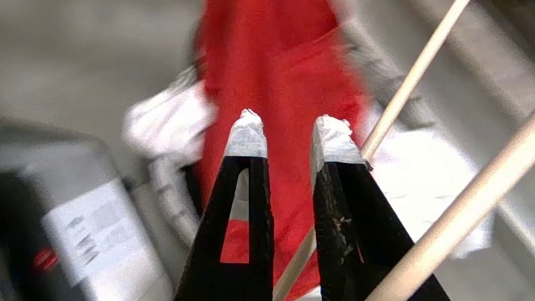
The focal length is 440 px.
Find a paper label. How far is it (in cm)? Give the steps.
Position in the image: (95, 223)
Opposite edges: (57, 249), (136, 212)
Size in the image = √((136 - 57)² + (249 - 212)²) = 87 px
Physical size ≈ 10.8 cm
Depth = focal length × physical size / size in the image = 440 × 10.8 / 87 = 54.6 cm
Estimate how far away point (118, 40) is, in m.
0.962
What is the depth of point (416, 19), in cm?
80.5
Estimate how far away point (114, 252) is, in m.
0.568
